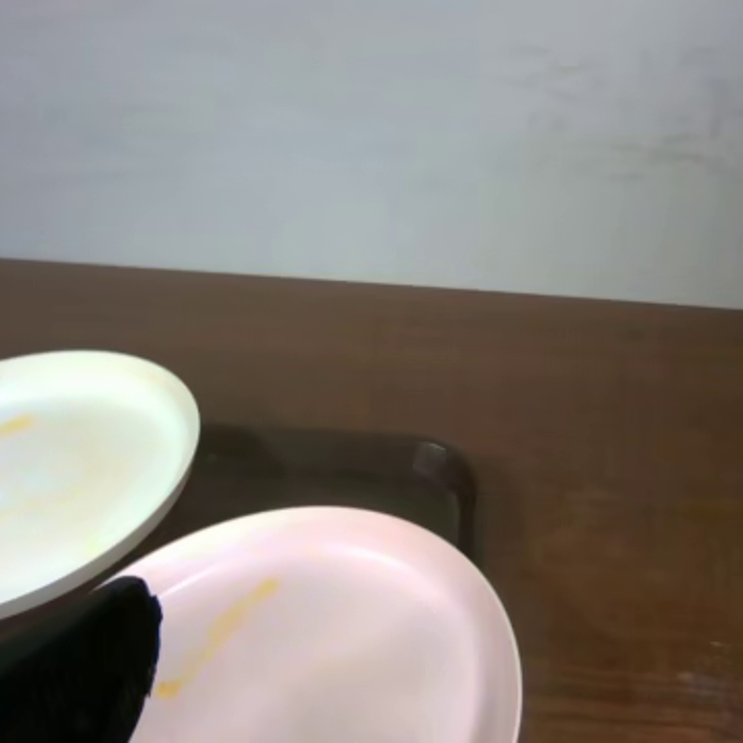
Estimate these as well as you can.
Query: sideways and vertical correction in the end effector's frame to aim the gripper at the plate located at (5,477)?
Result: 0.254 m to the left / 0.131 m down
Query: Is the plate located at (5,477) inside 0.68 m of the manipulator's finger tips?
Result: yep
